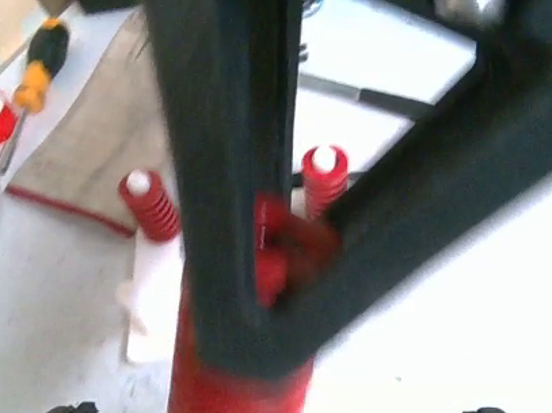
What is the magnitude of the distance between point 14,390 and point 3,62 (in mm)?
370

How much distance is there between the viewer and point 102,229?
1.348 feet

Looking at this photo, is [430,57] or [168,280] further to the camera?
[430,57]

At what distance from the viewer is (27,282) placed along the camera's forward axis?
1.289ft

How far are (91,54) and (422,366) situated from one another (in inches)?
16.81

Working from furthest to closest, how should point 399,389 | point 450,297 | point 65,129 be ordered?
point 65,129 > point 450,297 > point 399,389

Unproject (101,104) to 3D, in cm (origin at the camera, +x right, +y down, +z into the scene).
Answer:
(-15.3, -8.8, 47.1)

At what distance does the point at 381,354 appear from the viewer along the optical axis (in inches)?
12.97

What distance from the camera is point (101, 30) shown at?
557 millimetres

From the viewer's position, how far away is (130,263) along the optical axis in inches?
15.32

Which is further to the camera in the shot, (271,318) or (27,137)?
(27,137)

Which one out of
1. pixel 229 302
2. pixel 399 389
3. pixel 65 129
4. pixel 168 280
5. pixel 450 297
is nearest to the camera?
pixel 229 302

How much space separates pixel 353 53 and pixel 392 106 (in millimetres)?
77

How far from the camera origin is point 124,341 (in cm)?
35.5

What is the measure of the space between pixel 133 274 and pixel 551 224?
11.73 inches

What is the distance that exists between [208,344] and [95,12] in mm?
580

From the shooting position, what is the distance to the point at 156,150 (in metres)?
0.453

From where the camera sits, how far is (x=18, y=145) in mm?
473

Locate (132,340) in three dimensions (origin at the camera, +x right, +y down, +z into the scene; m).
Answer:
(-0.097, 0.091, 0.352)

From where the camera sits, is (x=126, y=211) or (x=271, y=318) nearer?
(x=271, y=318)

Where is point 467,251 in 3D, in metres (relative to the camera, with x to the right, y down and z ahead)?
(0.133, 0.031, 0.364)

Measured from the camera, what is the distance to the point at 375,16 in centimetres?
52.0

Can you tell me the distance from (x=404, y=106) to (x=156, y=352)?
0.913 feet
